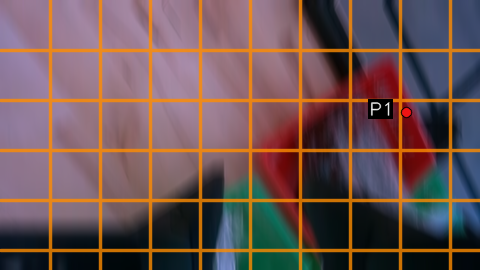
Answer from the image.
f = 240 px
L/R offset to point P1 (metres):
right by 0.145
